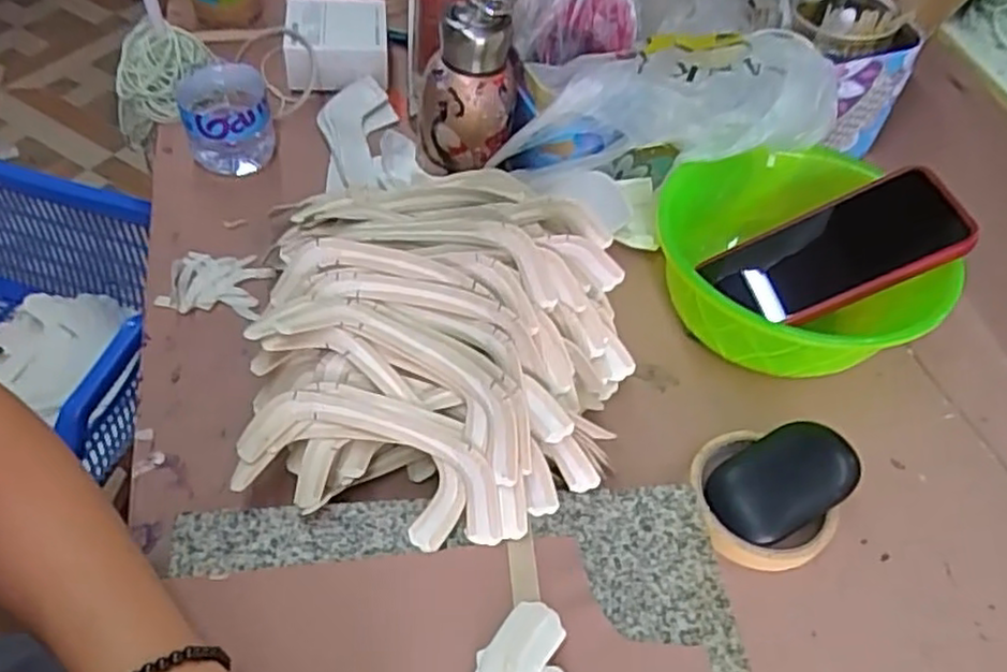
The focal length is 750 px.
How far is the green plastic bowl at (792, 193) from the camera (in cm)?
51.9
